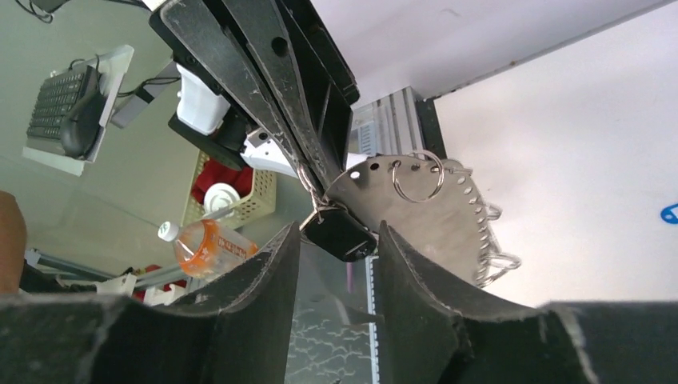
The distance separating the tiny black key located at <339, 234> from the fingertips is 0.5 centimeters.
